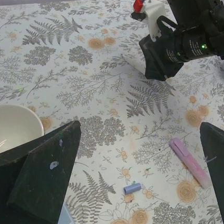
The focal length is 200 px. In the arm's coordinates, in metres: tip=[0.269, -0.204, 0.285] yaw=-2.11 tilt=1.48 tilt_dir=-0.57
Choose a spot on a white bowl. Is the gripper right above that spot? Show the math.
White bowl: pixel (6, 130)
Going straight down, the gripper lands at: (97, 192)
Error right in the image ≈ -0.163 m
Error up in the image ≈ 0.075 m
Image right, in the arm's axes = (cos(yaw), sin(yaw)) = (cos(-2.11), sin(-2.11)) = (-0.513, -0.858)
Image up, in the arm's axes = (-sin(yaw), cos(yaw)) = (0.858, -0.513)
Move = error right × image right + error up × image up = -0.163 × (-0.513, -0.858) + 0.075 × (0.858, -0.513) = (0.148, 0.101) m
New position = tip + move = (0.269, -0.204) + (0.148, 0.101) = (0.417, -0.103) m
Distance to move = √(0.148² + 0.101²) = 0.179 m
Lined up (within 0.02 m)? 0.179 ≥ 0.02, so no
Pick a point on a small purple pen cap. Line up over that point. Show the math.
Small purple pen cap: pixel (132, 188)
Going straight down, the gripper lands at: (97, 192)
Error right in the image ≈ 0.062 m
Error up in the image ≈ 0.010 m
Image right, in the arm's axes = (cos(yaw), sin(yaw)) = (cos(-2.11), sin(-2.11)) = (-0.513, -0.858)
Image up, in the arm's axes = (-sin(yaw), cos(yaw)) = (0.858, -0.513)
Move = error right × image right + error up × image up = 0.062 × (-0.513, -0.858) + 0.010 × (0.858, -0.513) = (-0.023, -0.058) m
New position = tip + move = (0.269, -0.204) + (-0.023, -0.058) = (0.246, -0.262) m
Distance to move = √((-0.023)² + (-0.058)²) = 0.062 m
Lined up before the move (within 0.02 m)? 0.062 ≥ 0.02, so no
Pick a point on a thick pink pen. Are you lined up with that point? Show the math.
Thick pink pen: pixel (190, 161)
Going straight down, the gripper lands at: (97, 192)
Error right in the image ≈ 0.179 m
Error up in the image ≈ 0.069 m
Image right, in the arm's axes = (cos(yaw), sin(yaw)) = (cos(-2.11), sin(-2.11)) = (-0.513, -0.858)
Image up, in the arm's axes = (-sin(yaw), cos(yaw)) = (0.858, -0.513)
Move = error right × image right + error up × image up = 0.179 × (-0.513, -0.858) + 0.069 × (0.858, -0.513) = (-0.033, -0.189) m
New position = tip + move = (0.269, -0.204) + (-0.033, -0.189) = (0.236, -0.393) m
Distance to move = √((-0.033)² + (-0.189)²) = 0.192 m
Lined up (within 0.02 m)? 0.192 ≥ 0.02, so no
